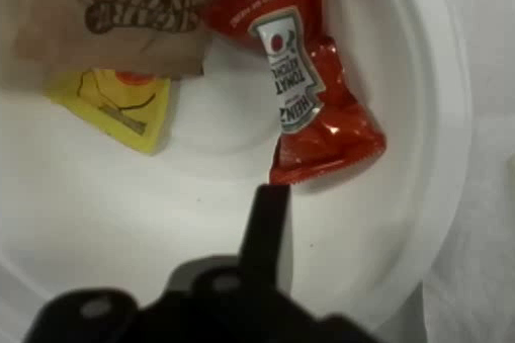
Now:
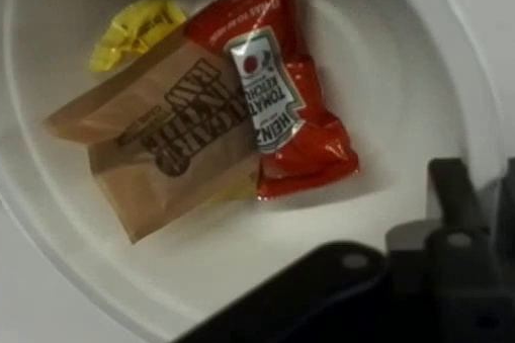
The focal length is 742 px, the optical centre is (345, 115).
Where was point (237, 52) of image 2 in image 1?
moved
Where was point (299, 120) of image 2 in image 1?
moved
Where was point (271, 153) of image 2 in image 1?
moved
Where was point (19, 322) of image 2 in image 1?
out of view
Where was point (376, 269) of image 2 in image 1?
on the gripper
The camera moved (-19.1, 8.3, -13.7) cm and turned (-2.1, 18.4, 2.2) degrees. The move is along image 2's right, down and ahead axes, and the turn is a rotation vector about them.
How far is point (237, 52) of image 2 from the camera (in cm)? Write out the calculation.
In image 1: it moved, so can't triangulate
Depth ≈ 22.9 cm
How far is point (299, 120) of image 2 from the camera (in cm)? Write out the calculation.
In image 1: it moved, so can't triangulate
Depth ≈ 23.5 cm
